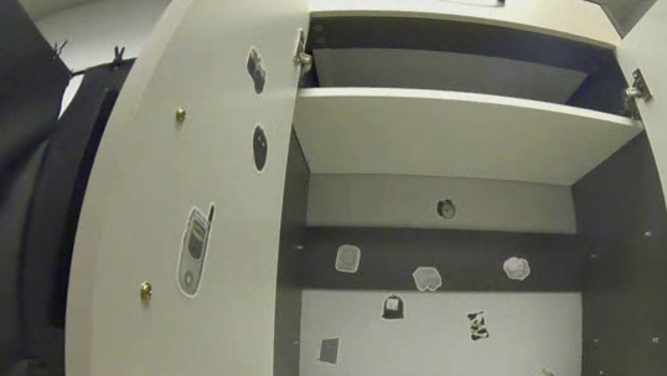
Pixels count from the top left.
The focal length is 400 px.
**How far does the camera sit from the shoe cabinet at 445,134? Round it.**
The shoe cabinet at 445,134 lies at roughly 62 cm from the camera.

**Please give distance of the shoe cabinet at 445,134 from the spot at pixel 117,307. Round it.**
The 3D distance between the shoe cabinet at 445,134 and the spot at pixel 117,307 comes to 57 cm.

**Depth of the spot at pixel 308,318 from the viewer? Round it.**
The spot at pixel 308,318 has a depth from the camera of 69 cm.

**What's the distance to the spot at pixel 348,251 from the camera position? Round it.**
The spot at pixel 348,251 is at a depth of 73 cm.

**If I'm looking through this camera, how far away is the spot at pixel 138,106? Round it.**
The spot at pixel 138,106 lies at roughly 17 cm from the camera.

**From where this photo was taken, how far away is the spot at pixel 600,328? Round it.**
In this image, the depth of the spot at pixel 600,328 is roughly 54 cm.

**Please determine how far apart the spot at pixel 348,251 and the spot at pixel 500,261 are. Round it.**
From the spot at pixel 348,251 to the spot at pixel 500,261 it is 29 cm.

